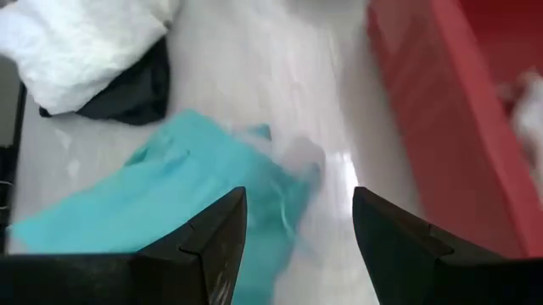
pixel column 22, row 85 depth value - 0.512 m
range pixel column 51, row 135 to pixel column 421, row 189 - 0.609 m
depth gap pixel column 153, row 53 vs pixel column 364, row 170 - 0.064 m
deeper object, pixel column 54, row 35 vs pixel column 51, row 135 - pixel column 51, row 135
